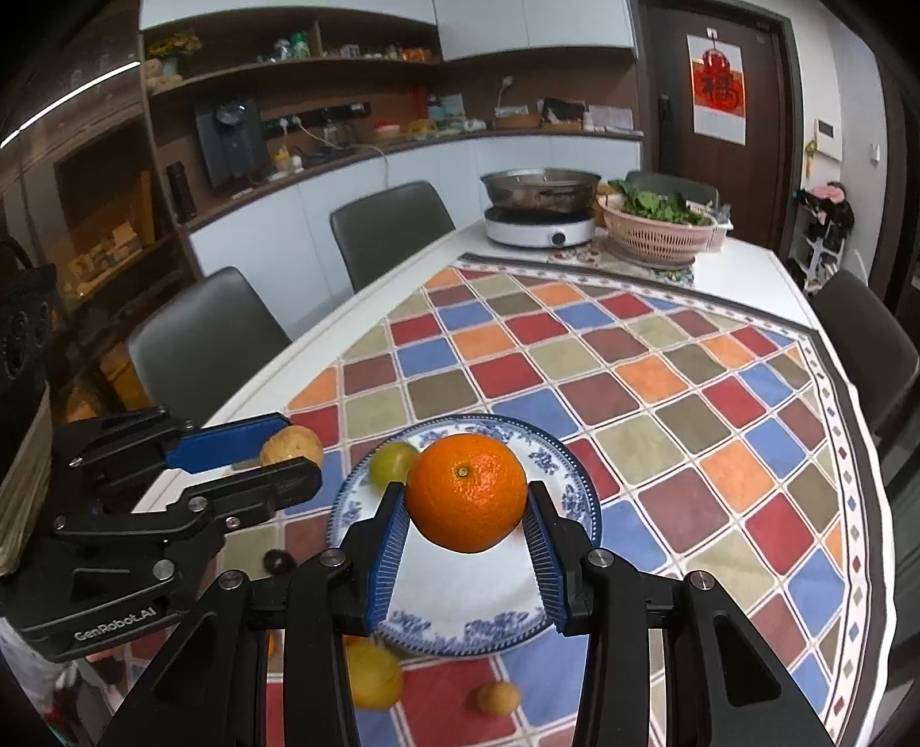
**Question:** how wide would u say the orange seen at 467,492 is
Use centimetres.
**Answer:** About 3.8 cm, judging by the image.

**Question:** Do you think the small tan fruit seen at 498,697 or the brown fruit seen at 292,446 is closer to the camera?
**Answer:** It looks like the brown fruit is nearer.

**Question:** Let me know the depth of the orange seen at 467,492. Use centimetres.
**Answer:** 10.2 cm, roughly.

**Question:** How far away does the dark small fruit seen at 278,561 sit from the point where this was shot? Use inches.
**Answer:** Estimated at 9.2 in.

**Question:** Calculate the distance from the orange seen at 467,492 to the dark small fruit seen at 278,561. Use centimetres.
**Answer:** About 22.7 cm apart.

